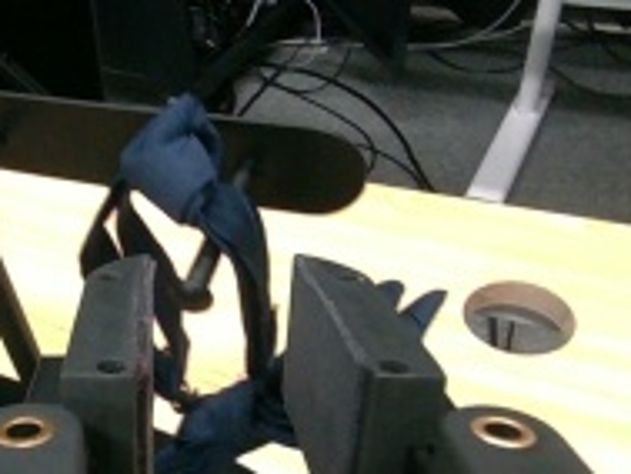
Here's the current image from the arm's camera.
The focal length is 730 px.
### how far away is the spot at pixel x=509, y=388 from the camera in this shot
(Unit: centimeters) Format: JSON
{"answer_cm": 34.1}

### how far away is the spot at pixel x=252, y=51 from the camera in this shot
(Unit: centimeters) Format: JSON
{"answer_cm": 185.4}

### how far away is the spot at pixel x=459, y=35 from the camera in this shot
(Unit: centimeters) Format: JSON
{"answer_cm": 203.2}

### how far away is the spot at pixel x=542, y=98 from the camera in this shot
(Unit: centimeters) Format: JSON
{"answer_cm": 171.0}

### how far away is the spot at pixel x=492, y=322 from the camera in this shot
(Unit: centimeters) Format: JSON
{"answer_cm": 39.1}

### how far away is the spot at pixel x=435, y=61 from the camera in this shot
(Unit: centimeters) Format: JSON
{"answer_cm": 193.5}

